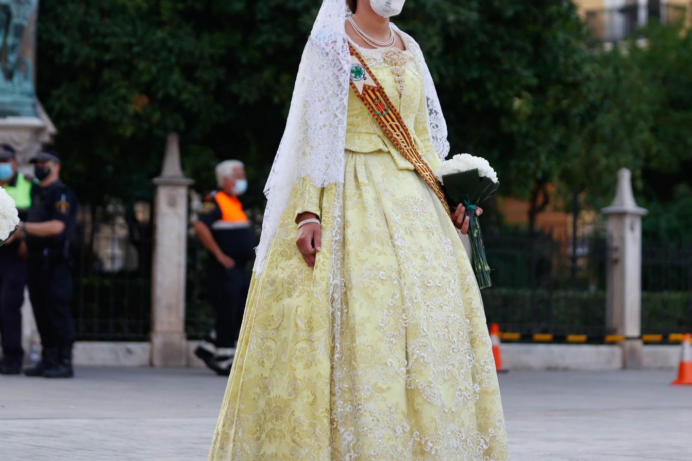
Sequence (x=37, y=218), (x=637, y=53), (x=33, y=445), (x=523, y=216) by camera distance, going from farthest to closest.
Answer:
(x=523, y=216)
(x=637, y=53)
(x=37, y=218)
(x=33, y=445)

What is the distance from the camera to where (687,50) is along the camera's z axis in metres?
30.7

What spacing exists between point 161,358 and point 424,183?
9858mm

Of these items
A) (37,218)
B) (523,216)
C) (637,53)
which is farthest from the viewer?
(523,216)

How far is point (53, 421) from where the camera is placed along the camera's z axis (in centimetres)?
868

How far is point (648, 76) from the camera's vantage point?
29.9m

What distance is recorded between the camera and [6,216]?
5066 mm

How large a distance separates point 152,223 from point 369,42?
32.6ft

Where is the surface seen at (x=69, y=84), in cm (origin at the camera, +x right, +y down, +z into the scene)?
(-289, -152, 1631)

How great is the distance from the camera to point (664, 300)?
1906 centimetres

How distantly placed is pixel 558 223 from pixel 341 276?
94.1 ft

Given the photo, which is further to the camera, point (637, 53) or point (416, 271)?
point (637, 53)

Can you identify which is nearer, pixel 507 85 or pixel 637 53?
pixel 507 85

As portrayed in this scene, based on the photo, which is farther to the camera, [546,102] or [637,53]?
[637,53]

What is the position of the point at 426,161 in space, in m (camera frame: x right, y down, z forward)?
(0.30, -0.26, 5.77)

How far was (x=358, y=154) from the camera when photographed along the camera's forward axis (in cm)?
564

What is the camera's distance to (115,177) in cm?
1811

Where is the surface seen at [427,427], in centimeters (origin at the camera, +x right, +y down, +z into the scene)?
(27, 66, 525)

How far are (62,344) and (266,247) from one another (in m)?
7.39

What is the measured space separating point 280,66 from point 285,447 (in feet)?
37.2

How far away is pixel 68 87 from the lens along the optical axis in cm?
1627

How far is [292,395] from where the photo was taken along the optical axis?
5.30 metres

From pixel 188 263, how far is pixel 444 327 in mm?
10989
